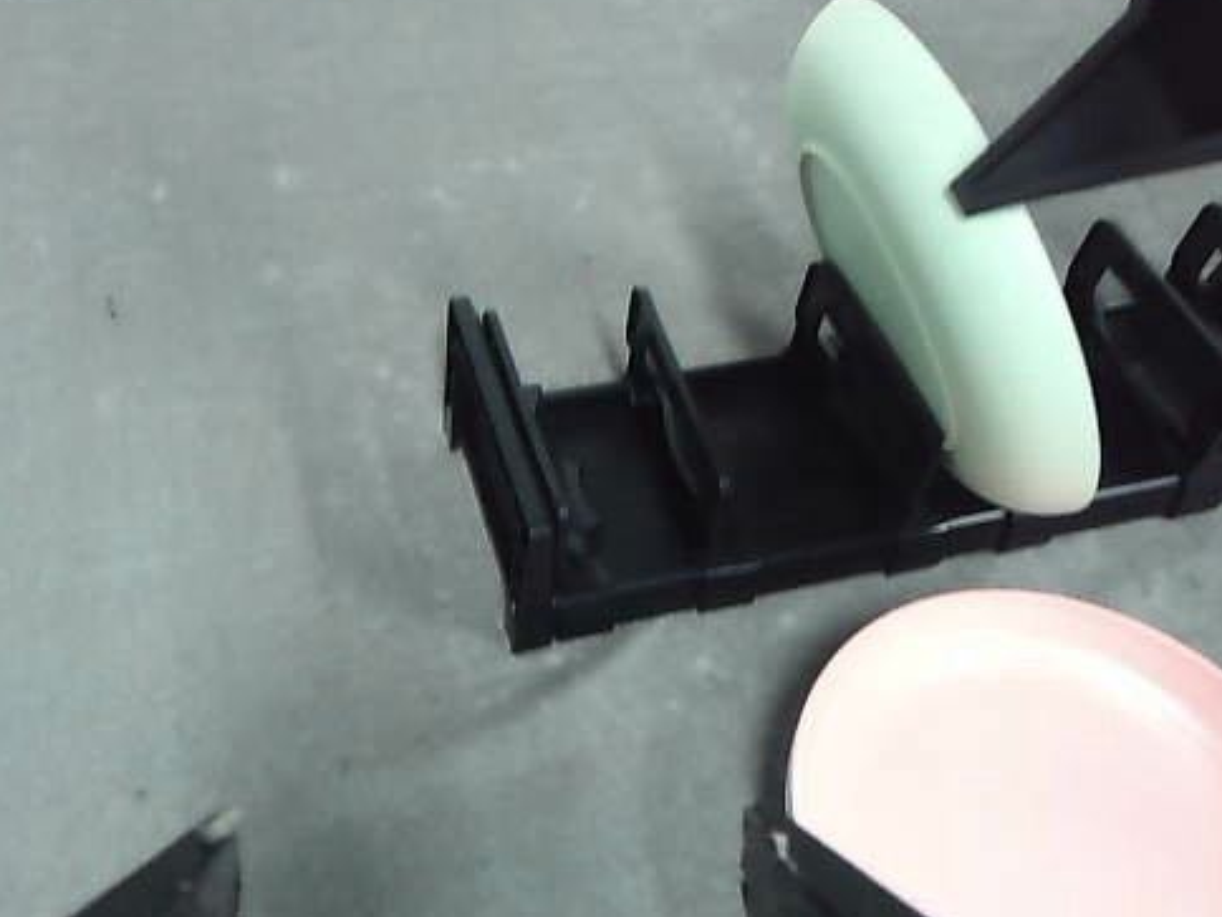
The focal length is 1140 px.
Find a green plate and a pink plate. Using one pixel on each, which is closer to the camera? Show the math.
Green plate: at (943, 266), depth ~ 34.5 cm
Pink plate: at (1056, 771), depth ~ 43.2 cm
Compare the depths: 34.5 < 43.2
Closer: green plate
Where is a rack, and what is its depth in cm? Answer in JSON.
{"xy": [677, 503], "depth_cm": 48.0}
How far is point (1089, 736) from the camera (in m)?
0.441
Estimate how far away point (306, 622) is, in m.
0.453
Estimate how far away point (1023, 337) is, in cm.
33.5
